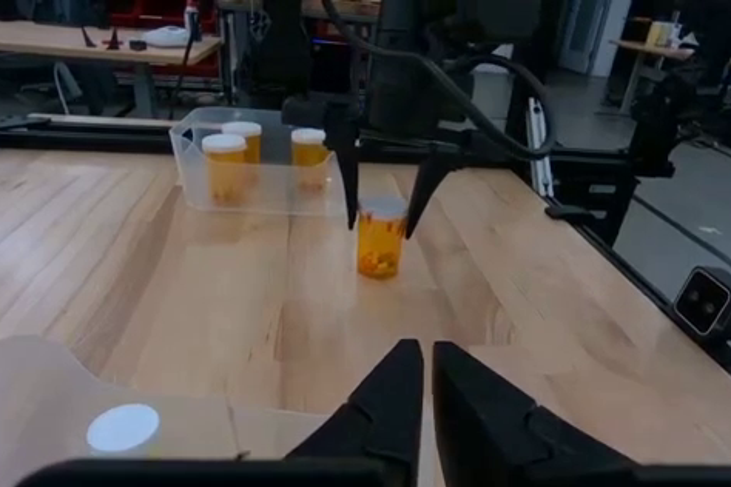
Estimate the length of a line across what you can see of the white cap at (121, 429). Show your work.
Real size ~ 2.7 cm
Opposite edges: (88, 429), (158, 429)
Size in pixels = 158 - 88 = 70 px
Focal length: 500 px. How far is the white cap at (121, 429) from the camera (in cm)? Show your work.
Depth = focal length * real size / size in pixels = 500 * 2.7 / 70 = 19.3 cm
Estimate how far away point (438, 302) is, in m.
0.434
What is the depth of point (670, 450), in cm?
31.1
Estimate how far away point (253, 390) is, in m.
0.323
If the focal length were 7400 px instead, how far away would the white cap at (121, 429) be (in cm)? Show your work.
Depth = focal length * real size / size in pixels = 7400 * 2.7 / 70 = 285.4 cm
